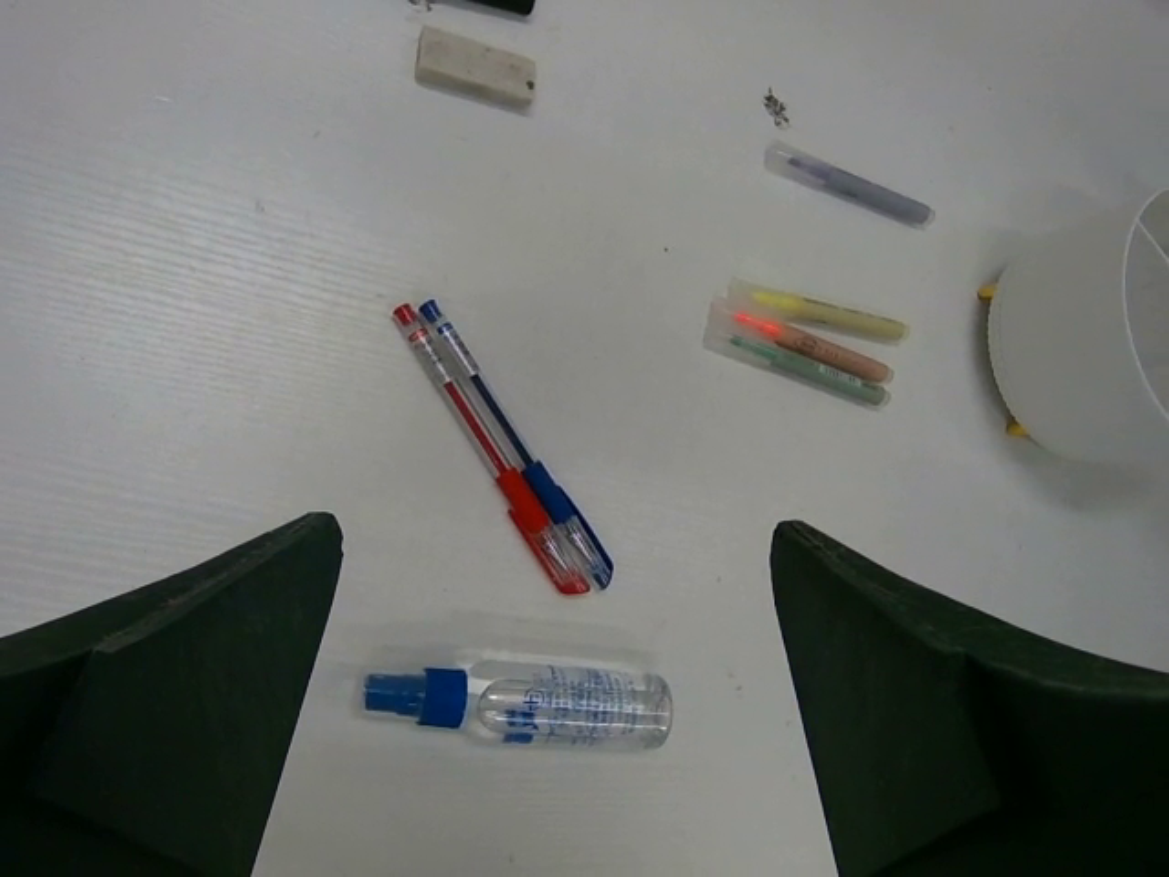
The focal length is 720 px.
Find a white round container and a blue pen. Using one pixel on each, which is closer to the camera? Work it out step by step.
White round container: at (1078, 333), depth ≈ 37.0 cm
Blue pen: at (561, 510), depth ≈ 31.8 cm
Comparison: 31.8 < 37.0
Answer: blue pen
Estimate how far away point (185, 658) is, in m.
0.093
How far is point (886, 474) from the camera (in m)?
0.402
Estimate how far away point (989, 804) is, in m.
0.070
